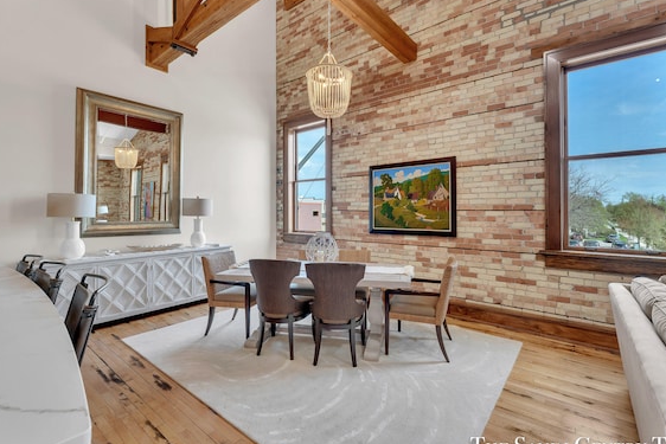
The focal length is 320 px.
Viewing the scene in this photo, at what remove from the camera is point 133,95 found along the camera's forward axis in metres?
4.22

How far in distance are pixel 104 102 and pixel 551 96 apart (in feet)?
16.6

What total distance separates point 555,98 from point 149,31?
16.5 ft

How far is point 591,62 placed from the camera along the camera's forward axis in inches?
122

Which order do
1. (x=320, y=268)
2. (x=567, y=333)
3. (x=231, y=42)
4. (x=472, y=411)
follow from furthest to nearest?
1. (x=231, y=42)
2. (x=567, y=333)
3. (x=320, y=268)
4. (x=472, y=411)

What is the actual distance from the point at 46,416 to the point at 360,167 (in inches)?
176

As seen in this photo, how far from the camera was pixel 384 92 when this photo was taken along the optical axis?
14.9 feet

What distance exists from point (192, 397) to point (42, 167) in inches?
124

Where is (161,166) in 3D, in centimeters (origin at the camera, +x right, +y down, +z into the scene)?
(-237, -78, 452)

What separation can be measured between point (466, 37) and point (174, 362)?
4.63 meters

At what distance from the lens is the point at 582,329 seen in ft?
10.0

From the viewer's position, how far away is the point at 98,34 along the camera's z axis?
3.95 meters

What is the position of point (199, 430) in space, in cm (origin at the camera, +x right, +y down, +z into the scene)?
(-79, 125, 197)

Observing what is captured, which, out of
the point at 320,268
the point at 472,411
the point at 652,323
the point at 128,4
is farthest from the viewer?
the point at 128,4

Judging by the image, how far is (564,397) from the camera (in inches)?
88.0

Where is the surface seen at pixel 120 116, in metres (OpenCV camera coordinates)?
(-2.70, -1.35, 4.15)

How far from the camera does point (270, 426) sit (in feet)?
6.47

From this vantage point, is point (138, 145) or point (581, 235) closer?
point (581, 235)

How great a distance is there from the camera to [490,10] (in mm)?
3607

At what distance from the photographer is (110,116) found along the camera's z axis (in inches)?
160

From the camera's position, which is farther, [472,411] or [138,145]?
[138,145]

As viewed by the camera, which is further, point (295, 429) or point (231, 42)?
point (231, 42)

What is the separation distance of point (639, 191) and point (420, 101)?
2.51 m
